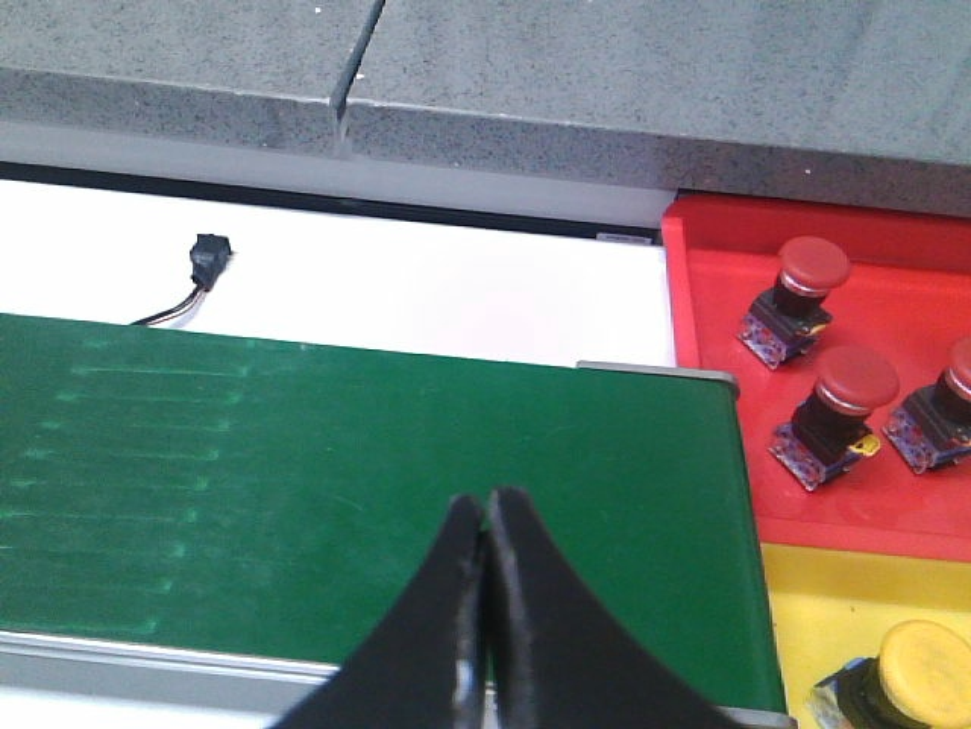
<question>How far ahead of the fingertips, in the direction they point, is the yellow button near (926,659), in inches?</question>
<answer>4.6</answer>
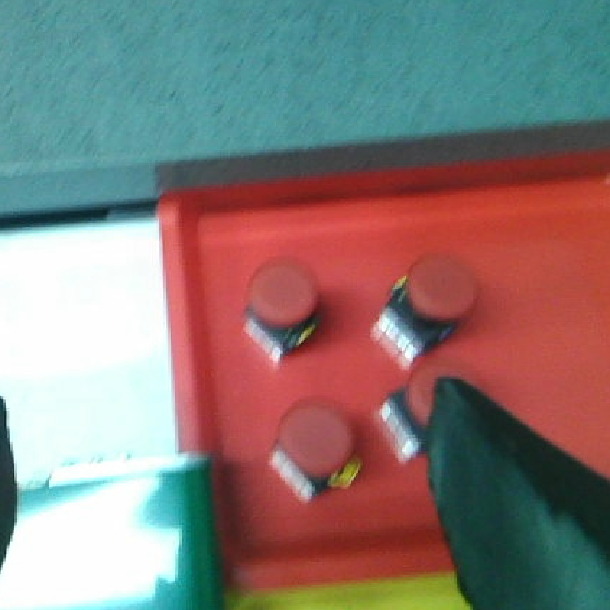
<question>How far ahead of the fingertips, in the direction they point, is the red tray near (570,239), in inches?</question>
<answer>13.5</answer>
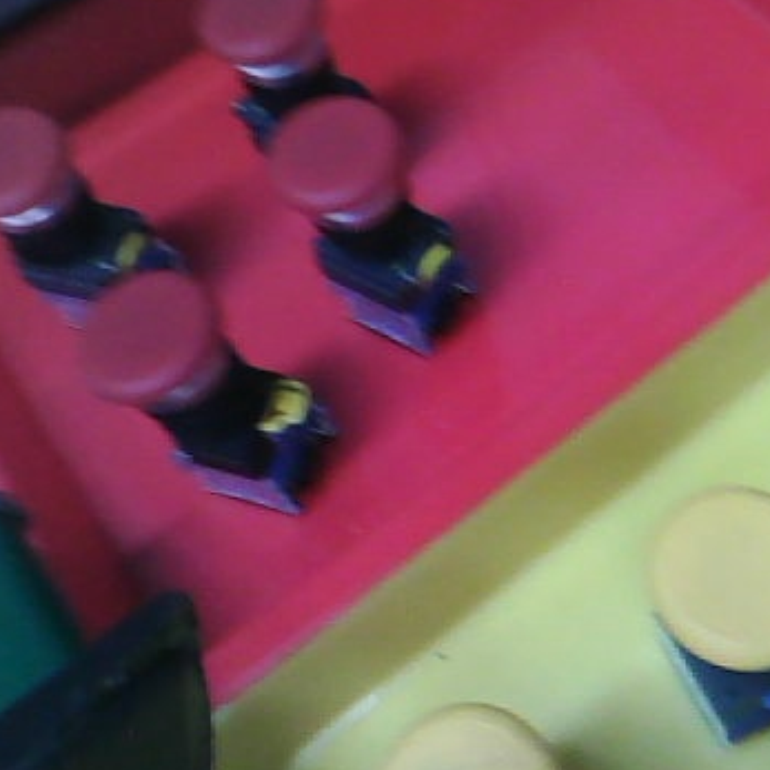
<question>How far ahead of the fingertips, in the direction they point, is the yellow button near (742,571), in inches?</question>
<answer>3.8</answer>
